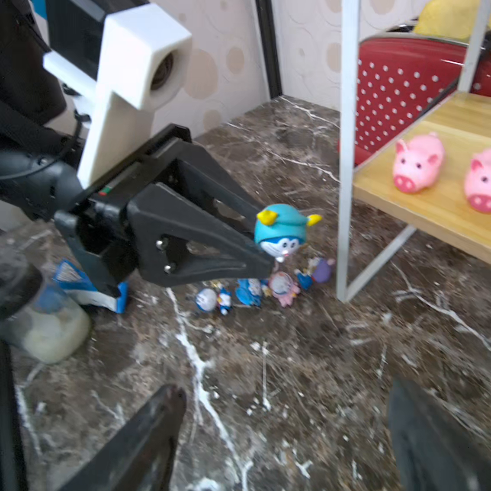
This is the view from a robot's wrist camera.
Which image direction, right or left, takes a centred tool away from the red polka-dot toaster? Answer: left
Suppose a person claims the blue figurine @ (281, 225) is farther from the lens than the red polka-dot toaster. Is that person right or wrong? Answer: wrong
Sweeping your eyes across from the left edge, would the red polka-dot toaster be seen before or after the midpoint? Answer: after
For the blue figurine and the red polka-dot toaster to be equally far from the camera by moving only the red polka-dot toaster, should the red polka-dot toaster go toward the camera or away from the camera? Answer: toward the camera
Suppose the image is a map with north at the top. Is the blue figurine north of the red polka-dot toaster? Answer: no
